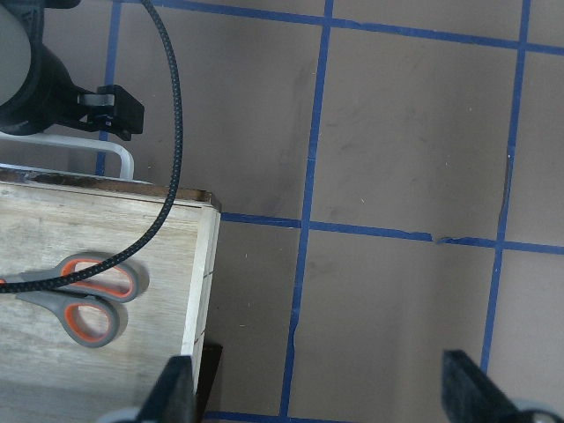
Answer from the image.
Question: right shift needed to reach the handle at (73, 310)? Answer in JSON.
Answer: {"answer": false}

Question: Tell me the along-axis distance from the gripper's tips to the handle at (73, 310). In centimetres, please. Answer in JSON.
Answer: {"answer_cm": 19.5}

